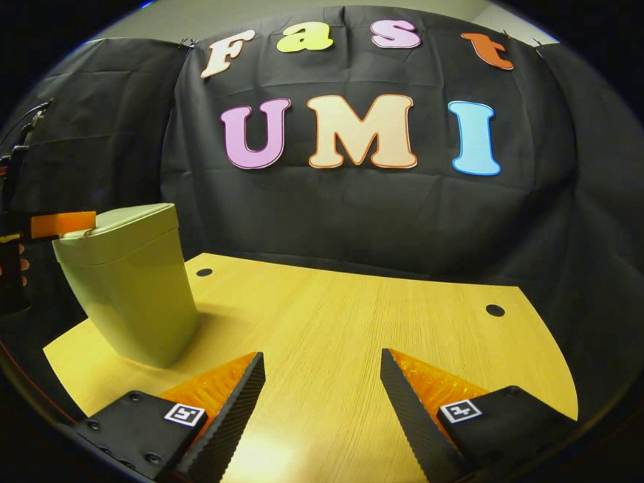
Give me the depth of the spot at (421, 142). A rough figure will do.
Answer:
68 centimeters.
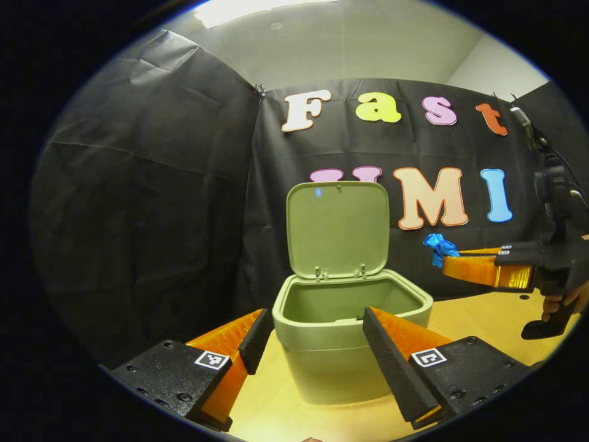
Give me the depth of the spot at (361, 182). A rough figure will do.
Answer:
32 centimeters.
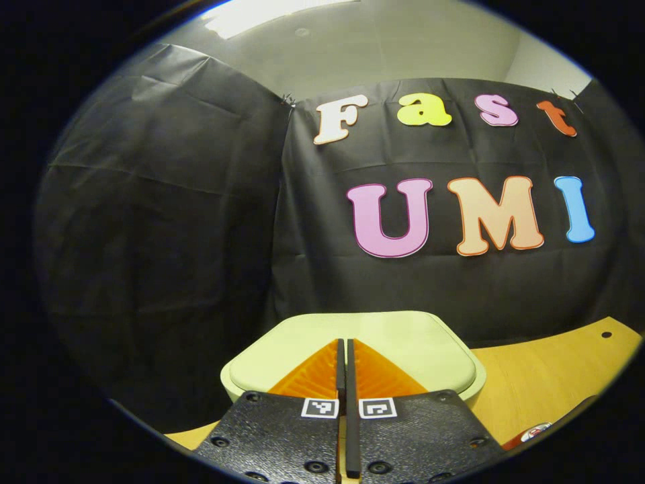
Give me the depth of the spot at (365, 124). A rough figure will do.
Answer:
76 centimeters.
